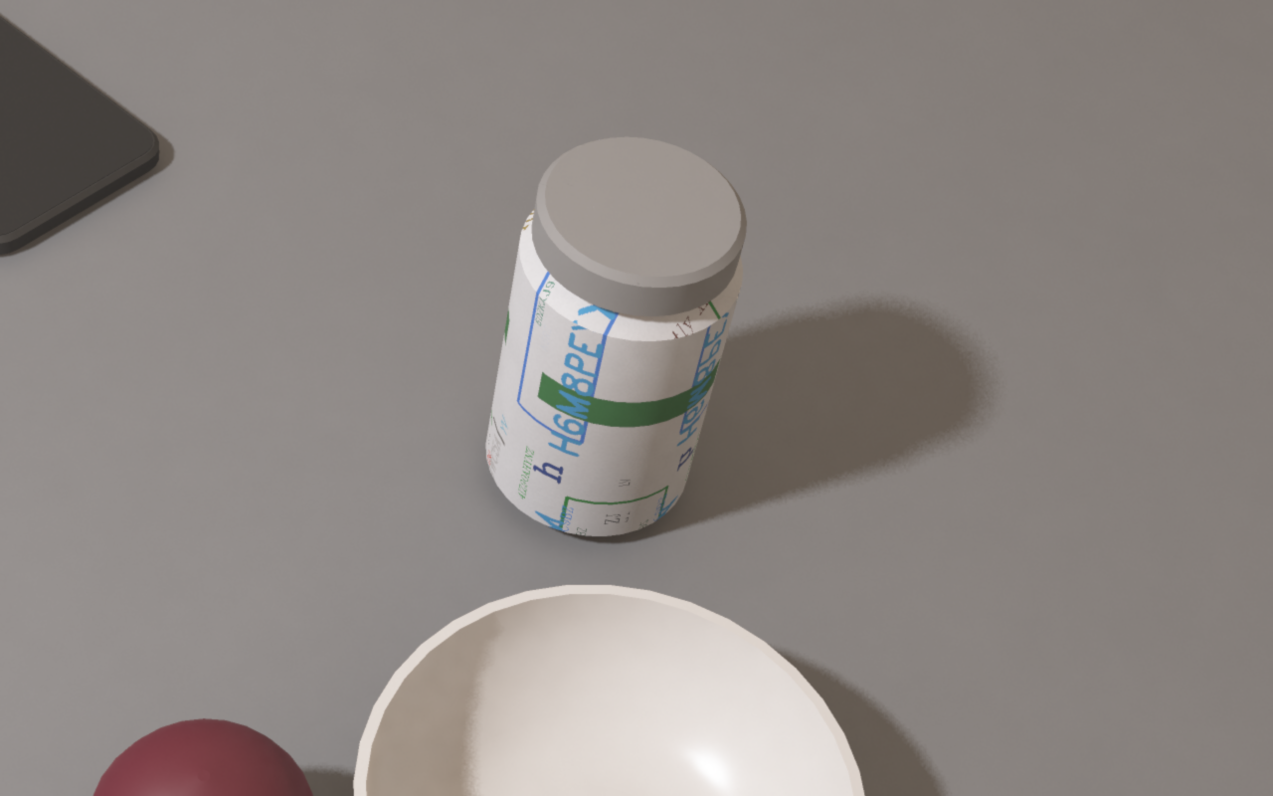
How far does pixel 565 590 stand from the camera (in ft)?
1.903

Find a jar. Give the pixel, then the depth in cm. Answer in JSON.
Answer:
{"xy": [614, 334], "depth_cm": 57.4}

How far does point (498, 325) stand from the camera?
27.38 inches

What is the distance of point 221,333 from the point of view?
67.5cm

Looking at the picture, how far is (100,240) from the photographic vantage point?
0.692m

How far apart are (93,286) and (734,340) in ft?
0.669

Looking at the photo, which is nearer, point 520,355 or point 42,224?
point 520,355

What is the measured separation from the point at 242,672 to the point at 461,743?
67 mm

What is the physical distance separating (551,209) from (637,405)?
0.061m

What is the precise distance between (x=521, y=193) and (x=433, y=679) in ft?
0.727

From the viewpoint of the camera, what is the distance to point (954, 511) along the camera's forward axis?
675 millimetres

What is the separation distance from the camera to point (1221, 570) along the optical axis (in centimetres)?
67.6

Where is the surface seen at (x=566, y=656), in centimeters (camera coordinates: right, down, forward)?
(-1.9, 7.0, 59.0)

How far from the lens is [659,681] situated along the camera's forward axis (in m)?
0.593

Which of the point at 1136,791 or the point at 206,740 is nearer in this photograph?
the point at 206,740

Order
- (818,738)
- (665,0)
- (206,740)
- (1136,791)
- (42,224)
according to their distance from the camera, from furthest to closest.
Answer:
(665,0)
(42,224)
(1136,791)
(818,738)
(206,740)

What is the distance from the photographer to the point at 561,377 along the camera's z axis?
59.2 cm

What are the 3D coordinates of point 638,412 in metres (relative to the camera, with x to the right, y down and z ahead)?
(0.001, 0.004, 0.598)
